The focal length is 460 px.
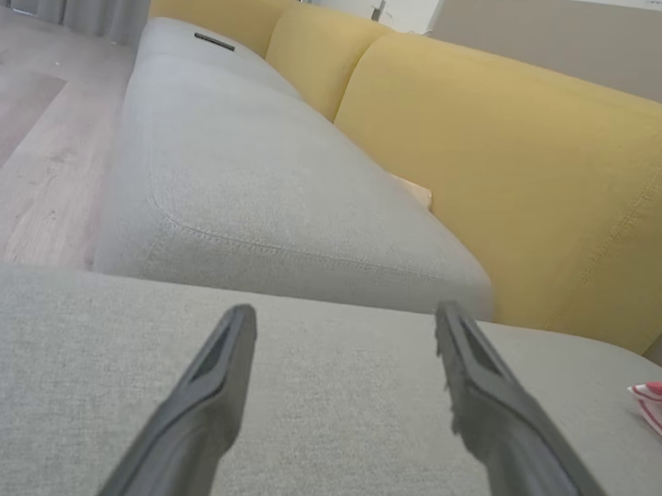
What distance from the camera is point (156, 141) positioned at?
2.216 ft

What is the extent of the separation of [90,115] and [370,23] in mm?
1058

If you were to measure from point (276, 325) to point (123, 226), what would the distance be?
30.5cm

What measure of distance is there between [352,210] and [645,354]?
632 mm

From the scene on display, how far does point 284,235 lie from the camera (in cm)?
55.0

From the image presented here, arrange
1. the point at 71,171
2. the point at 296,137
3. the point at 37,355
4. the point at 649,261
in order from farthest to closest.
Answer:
1. the point at 71,171
2. the point at 296,137
3. the point at 649,261
4. the point at 37,355

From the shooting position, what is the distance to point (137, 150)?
670 mm

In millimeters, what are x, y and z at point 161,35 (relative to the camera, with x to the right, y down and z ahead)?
(-611, -768, 1696)

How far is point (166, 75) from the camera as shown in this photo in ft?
3.50

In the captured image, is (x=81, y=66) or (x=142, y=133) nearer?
(x=142, y=133)

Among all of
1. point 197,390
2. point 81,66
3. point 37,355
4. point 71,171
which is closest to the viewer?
point 197,390

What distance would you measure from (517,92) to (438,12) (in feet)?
3.39

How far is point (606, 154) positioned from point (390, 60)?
80.8 cm

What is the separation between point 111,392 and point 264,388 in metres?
0.08

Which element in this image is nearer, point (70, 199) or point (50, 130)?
point (70, 199)

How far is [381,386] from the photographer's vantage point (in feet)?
0.95

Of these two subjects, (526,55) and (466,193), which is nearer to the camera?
(466,193)

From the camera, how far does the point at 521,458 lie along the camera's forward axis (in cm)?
6.4

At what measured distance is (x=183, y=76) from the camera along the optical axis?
106.4cm

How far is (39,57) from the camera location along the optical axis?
2.13 metres

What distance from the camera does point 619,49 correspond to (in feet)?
3.37

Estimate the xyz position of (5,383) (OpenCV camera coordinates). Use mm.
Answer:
(-144, 60, 197)

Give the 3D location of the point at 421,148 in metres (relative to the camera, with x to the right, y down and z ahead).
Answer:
(0.212, -0.234, 1.086)
